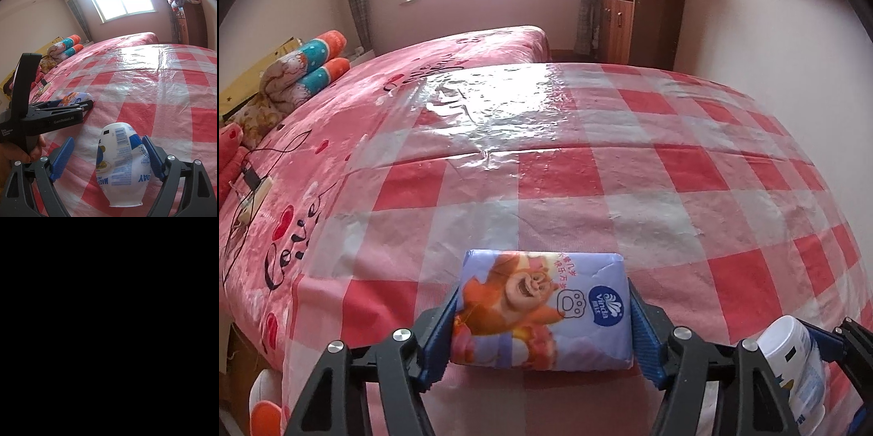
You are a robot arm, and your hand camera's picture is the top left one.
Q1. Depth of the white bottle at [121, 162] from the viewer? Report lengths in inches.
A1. 3.3 in

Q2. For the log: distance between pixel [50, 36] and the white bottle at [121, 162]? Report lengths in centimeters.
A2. 283.9 cm

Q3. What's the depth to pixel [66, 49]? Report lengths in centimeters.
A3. 163.5 cm

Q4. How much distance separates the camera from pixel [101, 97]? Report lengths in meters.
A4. 0.206 m

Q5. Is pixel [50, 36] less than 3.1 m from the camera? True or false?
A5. true

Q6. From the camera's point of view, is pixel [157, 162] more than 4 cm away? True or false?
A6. true

